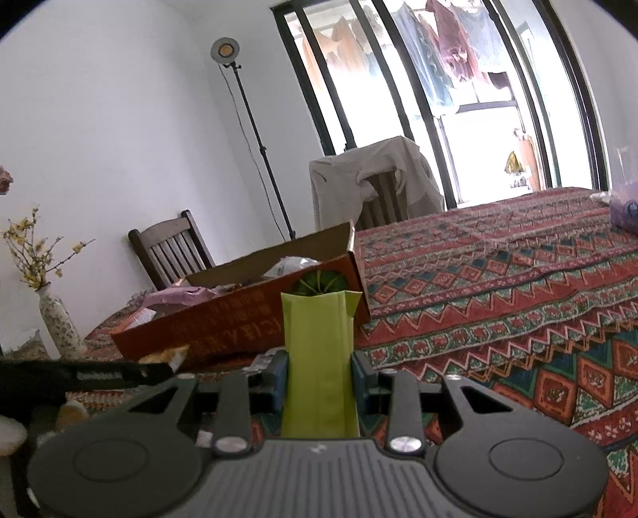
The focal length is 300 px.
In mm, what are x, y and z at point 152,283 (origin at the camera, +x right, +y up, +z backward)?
(-625, 15, -980)

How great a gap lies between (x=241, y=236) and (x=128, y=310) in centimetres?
105.7

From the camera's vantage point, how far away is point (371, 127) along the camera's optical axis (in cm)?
183.3

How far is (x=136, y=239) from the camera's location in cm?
89.3

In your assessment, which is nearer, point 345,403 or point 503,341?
point 345,403

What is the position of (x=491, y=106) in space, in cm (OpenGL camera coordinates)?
(211.0, 223.2, -269.3)

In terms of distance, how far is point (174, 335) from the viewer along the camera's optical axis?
0.30 metres

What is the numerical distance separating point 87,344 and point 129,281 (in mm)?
351

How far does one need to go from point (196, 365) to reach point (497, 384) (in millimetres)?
306

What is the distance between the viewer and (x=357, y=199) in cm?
116.5

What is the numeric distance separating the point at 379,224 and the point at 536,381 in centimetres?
109.7

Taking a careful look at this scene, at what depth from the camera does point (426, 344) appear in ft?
0.78

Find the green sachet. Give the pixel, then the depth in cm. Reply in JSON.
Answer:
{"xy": [319, 359], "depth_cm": 12.8}

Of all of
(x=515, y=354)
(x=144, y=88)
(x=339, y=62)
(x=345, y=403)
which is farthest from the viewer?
(x=339, y=62)

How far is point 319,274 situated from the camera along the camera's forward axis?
26.2 cm

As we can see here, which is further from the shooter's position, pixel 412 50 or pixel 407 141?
pixel 412 50

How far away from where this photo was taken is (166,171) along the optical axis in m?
1.16

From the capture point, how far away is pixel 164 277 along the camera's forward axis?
977 millimetres
